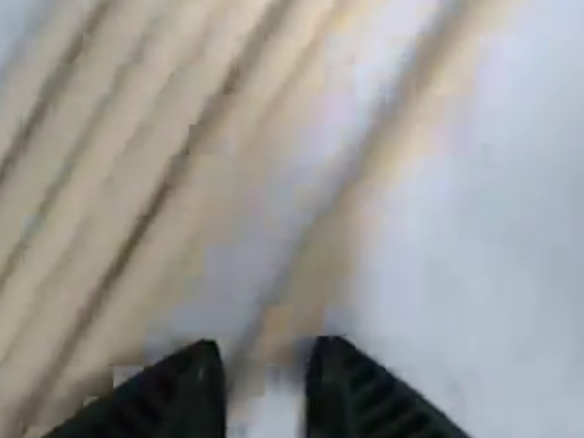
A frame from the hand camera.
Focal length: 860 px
Tell me the distance from the viewpoint to the surface at x=70, y=80.
=> Looking through the camera, the surface at x=70, y=80 is about 12.5 cm away.
distance from camera to the surface at x=390, y=199?
=> The surface at x=390, y=199 lies at roughly 12.9 cm from the camera.
Need depth of the surface at x=516, y=312 from the camera.
=> Along the camera's viewing axis, the surface at x=516, y=312 is 13.2 cm out.
Using depth, how far is the surface at x=284, y=216 from the surface at x=70, y=80?
=> The 3D distance between the surface at x=284, y=216 and the surface at x=70, y=80 comes to 3.8 cm.
Next, the distance between the surface at x=390, y=199 and the surface at x=95, y=244.
=> The direct distance between the surface at x=390, y=199 and the surface at x=95, y=244 works out to 4.6 cm.
